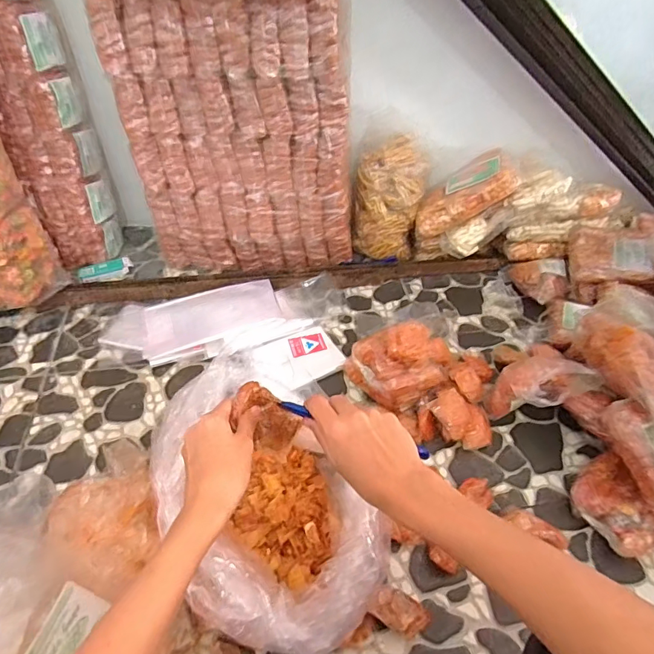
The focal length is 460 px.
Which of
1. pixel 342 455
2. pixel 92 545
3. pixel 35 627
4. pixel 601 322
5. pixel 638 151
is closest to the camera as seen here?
pixel 342 455

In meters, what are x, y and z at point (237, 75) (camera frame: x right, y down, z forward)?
(-0.164, -0.460, 0.844)

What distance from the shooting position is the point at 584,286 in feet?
3.460

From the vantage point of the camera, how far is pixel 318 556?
0.656 meters

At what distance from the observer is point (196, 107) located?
89.3cm

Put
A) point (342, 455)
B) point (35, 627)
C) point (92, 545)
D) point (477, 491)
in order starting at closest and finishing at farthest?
point (342, 455) < point (35, 627) < point (92, 545) < point (477, 491)

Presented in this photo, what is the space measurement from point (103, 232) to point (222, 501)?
94.0 centimetres

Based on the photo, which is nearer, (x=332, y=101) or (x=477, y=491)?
(x=477, y=491)

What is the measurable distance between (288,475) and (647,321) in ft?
2.217

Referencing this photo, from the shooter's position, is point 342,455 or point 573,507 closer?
point 342,455

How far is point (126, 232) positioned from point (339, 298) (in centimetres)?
61.4

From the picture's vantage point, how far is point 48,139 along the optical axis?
920mm

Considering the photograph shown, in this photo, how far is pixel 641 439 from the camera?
699 millimetres

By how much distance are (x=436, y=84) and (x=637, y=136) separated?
0.433m

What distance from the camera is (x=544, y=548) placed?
305 mm

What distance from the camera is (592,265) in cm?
100.5

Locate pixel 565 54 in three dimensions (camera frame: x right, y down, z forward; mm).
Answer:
(446, -510, 864)

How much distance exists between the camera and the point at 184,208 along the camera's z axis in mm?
1021

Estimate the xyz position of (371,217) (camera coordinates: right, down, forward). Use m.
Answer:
(0.105, -0.257, 1.086)

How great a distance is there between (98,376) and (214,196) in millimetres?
445

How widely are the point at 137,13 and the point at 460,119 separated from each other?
27.10 inches

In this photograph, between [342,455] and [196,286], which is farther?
[196,286]

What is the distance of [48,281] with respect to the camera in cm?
99.3
